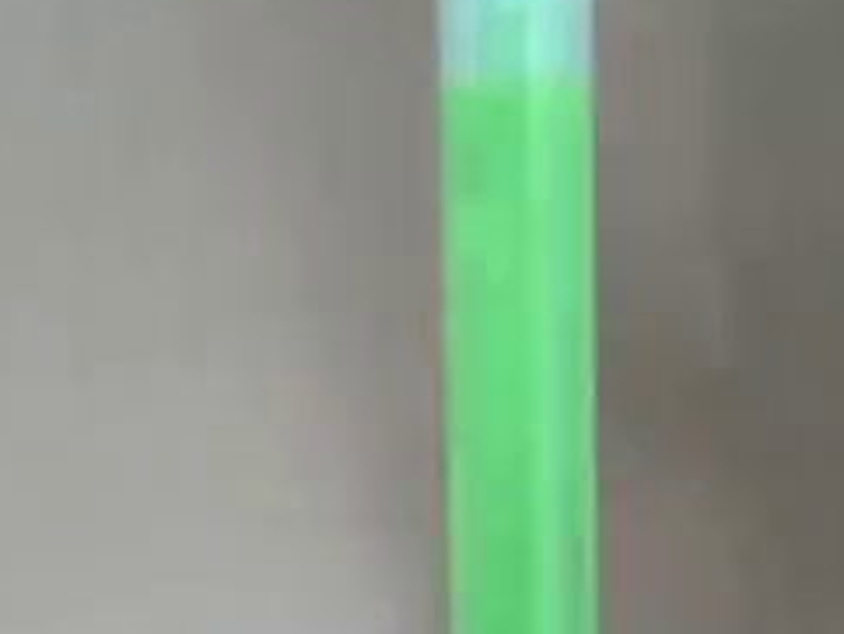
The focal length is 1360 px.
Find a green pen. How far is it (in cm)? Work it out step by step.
Pixel: (520, 302)
Opposite edges: (442, 324), (592, 323)
Size in pixels = sqrt((592 - 442)^2 + (324 - 323)^2) = 150 px
Real size ≈ 1.5 cm
Depth = focal length * real size / size in pixels = 1360 * 1.5 / 150 = 13.6 cm
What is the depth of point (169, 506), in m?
0.356
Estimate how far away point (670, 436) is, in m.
0.358
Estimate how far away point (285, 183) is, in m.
0.362
